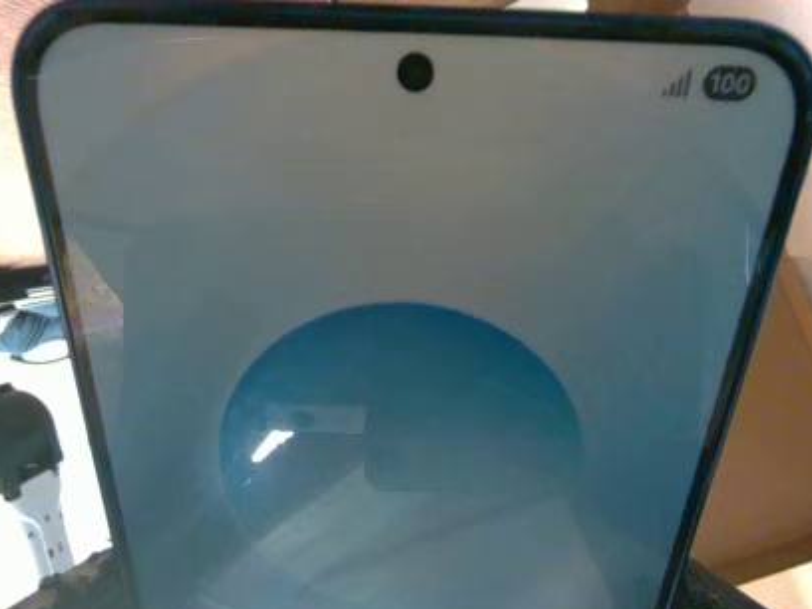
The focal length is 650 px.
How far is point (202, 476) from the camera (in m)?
0.080
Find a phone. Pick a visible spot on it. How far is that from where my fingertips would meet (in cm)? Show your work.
Where the fingertips would meet: at (404, 588), depth ≈ 9.5 cm
Phone: at (416, 219), depth ≈ 6.6 cm
Forward = object depth − fingertip depth = 6.6 − 9.5 = -2.9 cm
Right of the fingertips ≈ 0.2 cm
Down from the fingertips ≈ -4.8 cm
Total distance = √(forward² + right² + down²) = √((-2.9)² + 0.2² + (-4.8)²) = 5.6 cm
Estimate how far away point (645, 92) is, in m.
0.061
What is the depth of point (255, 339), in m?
0.072
